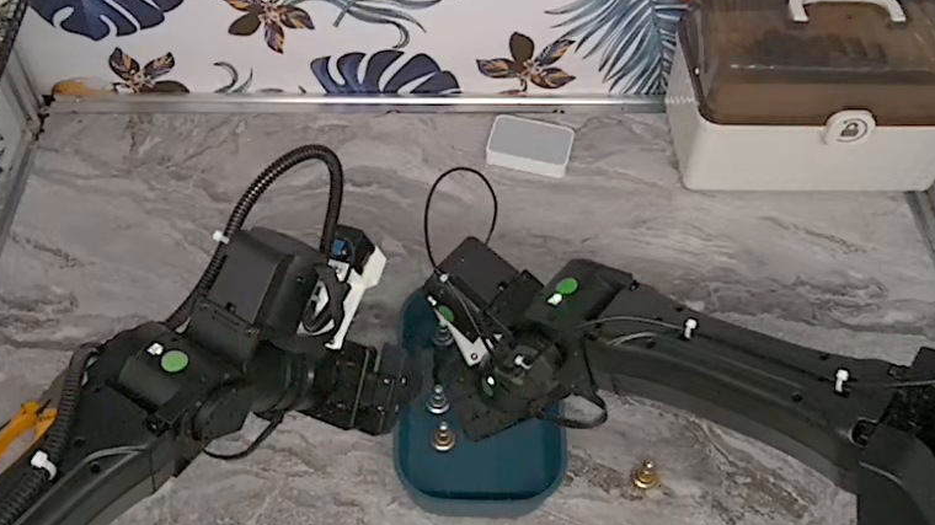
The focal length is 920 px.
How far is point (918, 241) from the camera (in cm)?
110.2
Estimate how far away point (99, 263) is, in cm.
108.4
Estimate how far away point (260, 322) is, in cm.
60.3
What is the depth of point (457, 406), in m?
0.765
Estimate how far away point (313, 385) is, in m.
0.668
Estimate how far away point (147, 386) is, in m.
0.538
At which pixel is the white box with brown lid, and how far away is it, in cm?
(763, 100), 104.3 cm
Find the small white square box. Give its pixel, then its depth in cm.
(534, 145), 117.4 cm
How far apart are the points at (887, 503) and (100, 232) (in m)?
0.906
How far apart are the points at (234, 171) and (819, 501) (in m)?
0.765
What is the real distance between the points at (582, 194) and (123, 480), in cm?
75.6
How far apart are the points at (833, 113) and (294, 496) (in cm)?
70.9
